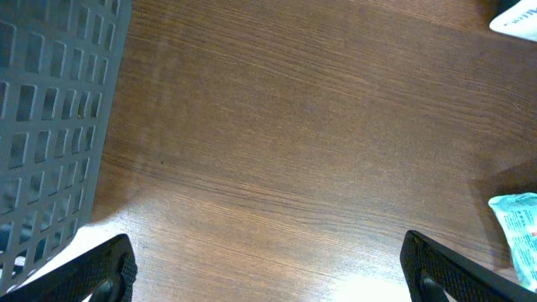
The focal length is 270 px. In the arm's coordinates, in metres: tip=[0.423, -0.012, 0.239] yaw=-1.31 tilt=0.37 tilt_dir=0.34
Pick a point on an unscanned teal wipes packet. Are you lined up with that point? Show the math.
Unscanned teal wipes packet: pixel (513, 206)
Spot straight below the gripper: (275, 161)
Gap right in the picture ≈ 0.284 m
Gap up in the picture ≈ -0.048 m
Picture right, in the arm's axes = (cos(yaw), sin(yaw)) = (cos(-1.31), sin(-1.31)) = (0.258, -0.966)
Picture up, in the arm's axes = (-sin(yaw), cos(yaw)) = (0.966, 0.258)
Move = gap right * picture right + gap up * picture up = 0.284 * (0.258, -0.966) + (-0.048) * (0.966, 0.258) = (0.027, -0.287) m
Goal = tip + move = (0.423, -0.012) + (0.027, -0.287) = (0.450, -0.299) m
Distance to move = sqrt(0.027^2 + (-0.287)^2) = 0.288 m
Lined up (within 0.02 m)? 0.288 >= 0.02, so no
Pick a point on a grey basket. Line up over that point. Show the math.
Grey basket: pixel (62, 34)
Spot straight below the gripper: (275, 161)
Gap right in the picture ≈ -0.174 m
Gap up in the picture ≈ 0.117 m
Picture right, in the arm's axes = (cos(yaw), sin(yaw)) = (cos(-1.31), sin(-1.31)) = (0.258, -0.966)
Picture up, in the arm's axes = (-sin(yaw), cos(yaw)) = (0.966, 0.258)
Move = gap right * picture right + gap up * picture up = -0.174 * (0.258, -0.966) + 0.117 * (0.966, 0.258) = (0.068, 0.198) m
Goal = tip + move = (0.423, -0.012) + (0.068, 0.198) = (0.491, 0.186) m
Distance to move = sqrt(0.068^2 + 0.198^2) = 0.209 m
Lined up to begin with (within 0.02 m)? 0.209 >= 0.02, so no
